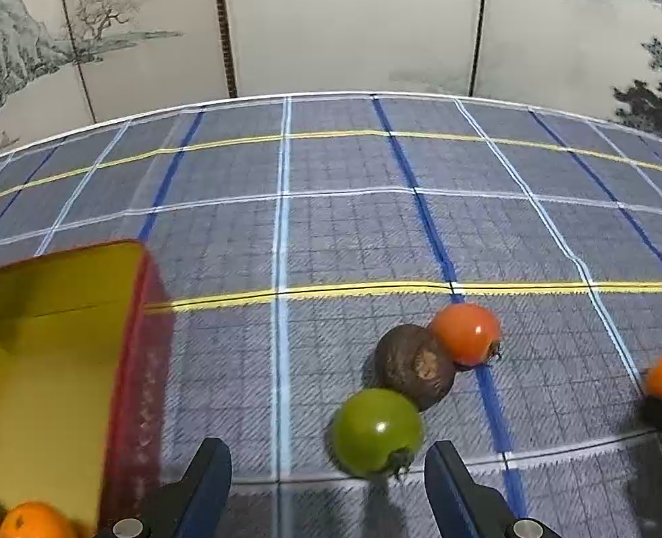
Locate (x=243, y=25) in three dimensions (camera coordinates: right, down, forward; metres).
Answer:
(-0.163, -0.483, 0.701)

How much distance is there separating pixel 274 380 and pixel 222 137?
29.8 cm

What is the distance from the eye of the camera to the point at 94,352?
21.0 cm

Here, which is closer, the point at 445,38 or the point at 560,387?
the point at 560,387

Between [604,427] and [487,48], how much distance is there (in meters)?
0.801

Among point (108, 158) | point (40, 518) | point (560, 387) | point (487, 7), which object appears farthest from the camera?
point (487, 7)

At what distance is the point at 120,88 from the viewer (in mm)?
876

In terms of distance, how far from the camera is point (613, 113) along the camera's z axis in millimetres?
723

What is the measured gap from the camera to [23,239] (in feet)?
0.996

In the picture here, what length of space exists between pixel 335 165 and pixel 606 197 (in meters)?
0.263

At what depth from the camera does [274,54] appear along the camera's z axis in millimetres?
748

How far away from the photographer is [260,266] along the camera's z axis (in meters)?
0.258

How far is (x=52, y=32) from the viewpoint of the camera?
782mm

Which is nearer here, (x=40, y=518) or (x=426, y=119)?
(x=40, y=518)

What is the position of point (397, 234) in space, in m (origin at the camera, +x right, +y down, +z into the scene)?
(0.045, -0.024, 0.280)

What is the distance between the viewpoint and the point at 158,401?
0.179m

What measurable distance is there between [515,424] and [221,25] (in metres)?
0.821

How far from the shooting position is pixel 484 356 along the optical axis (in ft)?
0.617

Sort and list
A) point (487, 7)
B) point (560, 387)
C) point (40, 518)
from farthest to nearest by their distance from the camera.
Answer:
1. point (487, 7)
2. point (560, 387)
3. point (40, 518)

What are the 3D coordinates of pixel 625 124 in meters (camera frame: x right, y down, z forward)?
(0.654, -0.358, 0.726)

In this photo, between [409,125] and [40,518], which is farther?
[409,125]

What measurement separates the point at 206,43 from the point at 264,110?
437mm

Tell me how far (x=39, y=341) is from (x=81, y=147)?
323 millimetres
